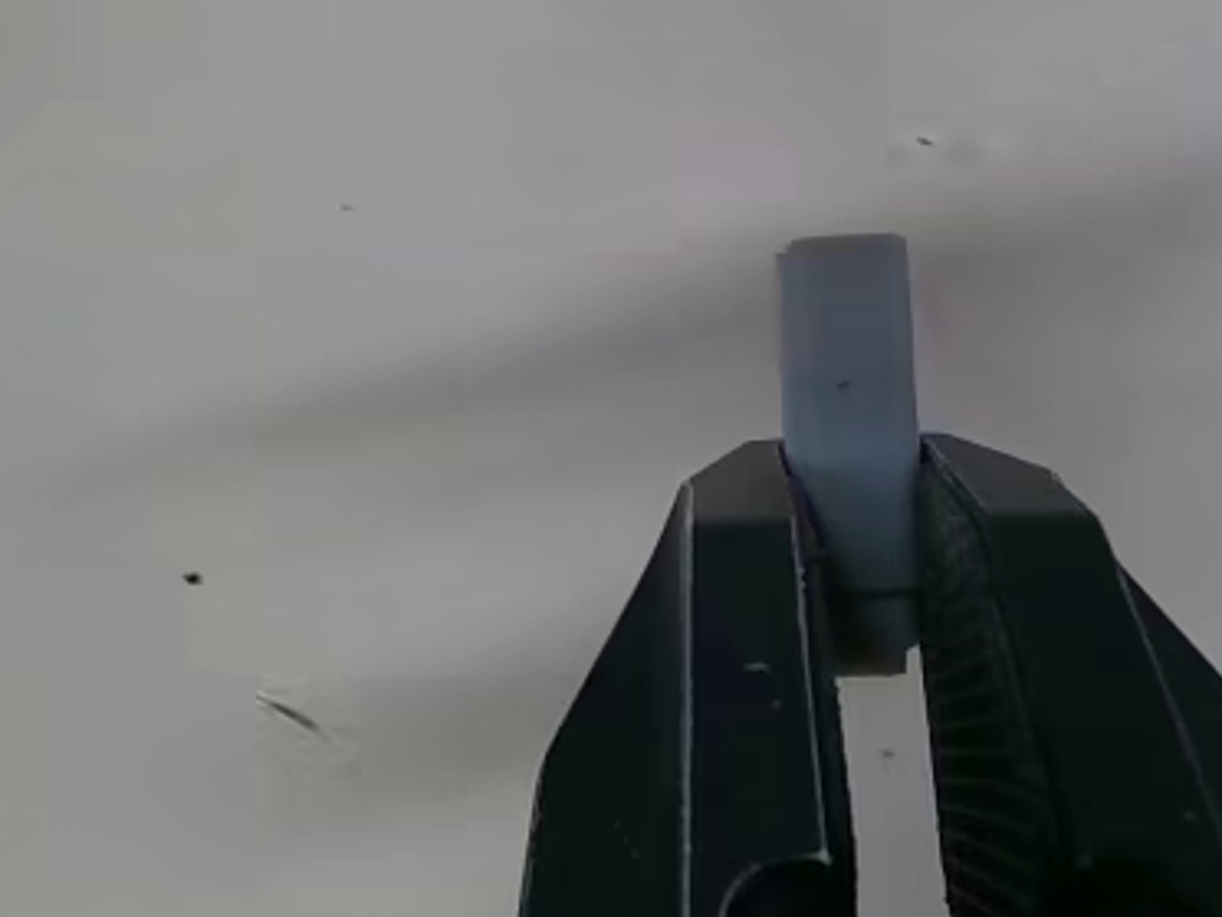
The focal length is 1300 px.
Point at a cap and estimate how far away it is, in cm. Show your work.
Position in the image: (852, 396)
Opposite edges: (845, 238), (857, 672)
Size in pixels = sqrt((857 - 845)^2 + (672 - 238)^2) = 434 px
Physical size: about 3.2 cm
Distance from the camera = focal length * physical size / size in pixels = 1300 * 3.2 / 434 = 9.6 cm
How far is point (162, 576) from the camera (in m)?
0.154
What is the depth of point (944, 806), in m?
0.079
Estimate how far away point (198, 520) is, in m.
0.157
